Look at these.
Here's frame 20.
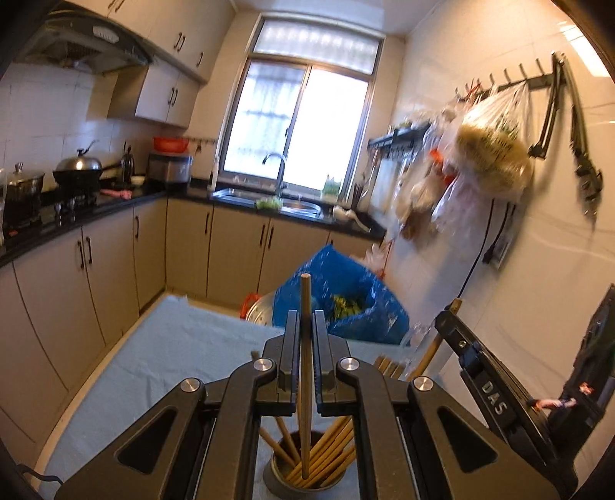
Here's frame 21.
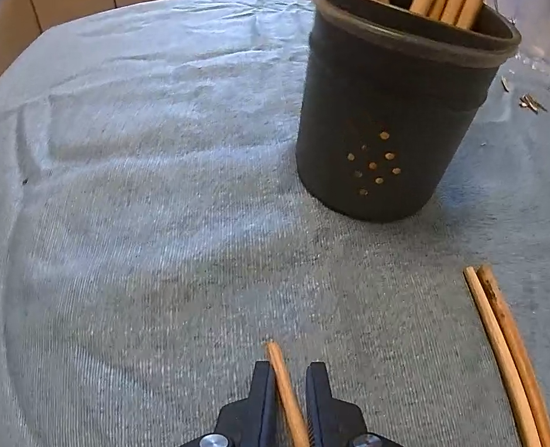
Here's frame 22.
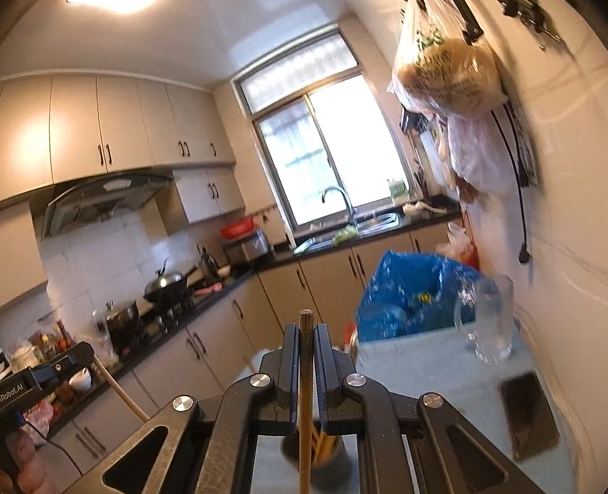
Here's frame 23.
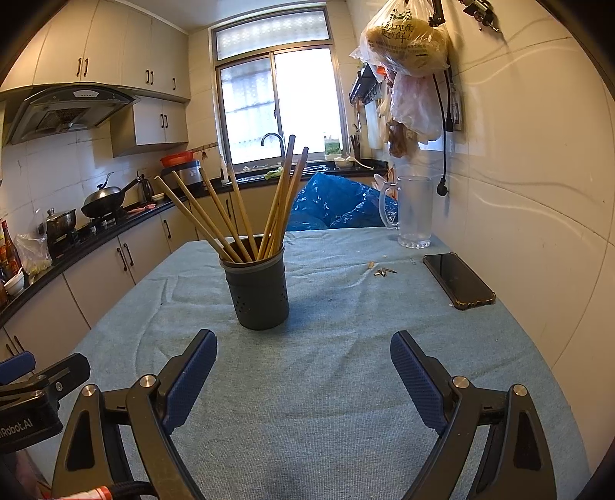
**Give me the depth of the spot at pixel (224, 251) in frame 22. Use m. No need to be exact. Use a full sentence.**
The range from the camera to the spot at pixel (224, 251) in frame 22 is 1.8 meters.

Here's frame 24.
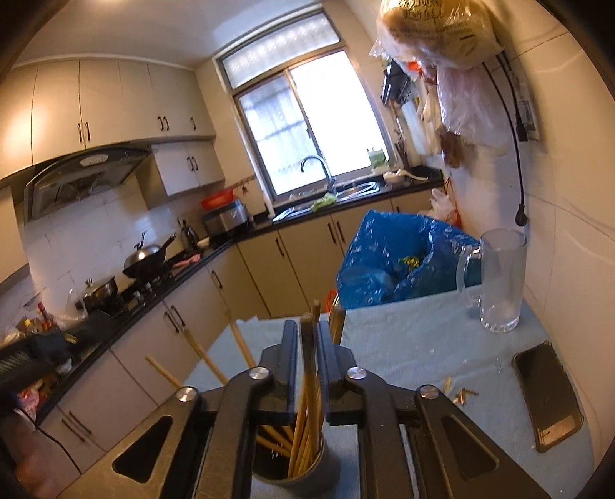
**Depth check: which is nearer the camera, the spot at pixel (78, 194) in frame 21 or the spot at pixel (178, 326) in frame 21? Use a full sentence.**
Out of the spot at pixel (78, 194) in frame 21 and the spot at pixel (178, 326) in frame 21, closest to the camera is the spot at pixel (178, 326) in frame 21.

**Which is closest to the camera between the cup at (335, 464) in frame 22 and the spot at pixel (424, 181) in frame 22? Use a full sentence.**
Of the cup at (335, 464) in frame 22 and the spot at pixel (424, 181) in frame 22, the lower depth value goes to the cup at (335, 464) in frame 22.

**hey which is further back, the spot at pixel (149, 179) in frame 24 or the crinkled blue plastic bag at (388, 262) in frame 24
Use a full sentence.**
Looking at the spot at pixel (149, 179) in frame 24 and the crinkled blue plastic bag at (388, 262) in frame 24, the one further back is the spot at pixel (149, 179) in frame 24.

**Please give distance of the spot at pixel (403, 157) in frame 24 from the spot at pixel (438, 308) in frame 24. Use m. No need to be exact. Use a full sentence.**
Measured point to point, the spot at pixel (403, 157) in frame 24 and the spot at pixel (438, 308) in frame 24 are 1.5 meters apart.

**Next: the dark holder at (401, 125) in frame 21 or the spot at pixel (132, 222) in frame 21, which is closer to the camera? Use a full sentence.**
Looking at the dark holder at (401, 125) in frame 21 and the spot at pixel (132, 222) in frame 21, the camera sits closer to the dark holder at (401, 125) in frame 21.

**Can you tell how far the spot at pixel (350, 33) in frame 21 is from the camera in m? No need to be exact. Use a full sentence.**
The distance from the camera to the spot at pixel (350, 33) in frame 21 comes out to 0.1 meters.

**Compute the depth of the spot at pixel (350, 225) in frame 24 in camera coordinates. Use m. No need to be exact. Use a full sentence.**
The photo places the spot at pixel (350, 225) in frame 24 at a depth of 1.4 meters.

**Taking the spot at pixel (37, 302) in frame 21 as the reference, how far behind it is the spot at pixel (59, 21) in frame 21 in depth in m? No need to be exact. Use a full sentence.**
The offset in depth of the spot at pixel (59, 21) in frame 21 relative to the spot at pixel (37, 302) in frame 21 is 1.0 meters.

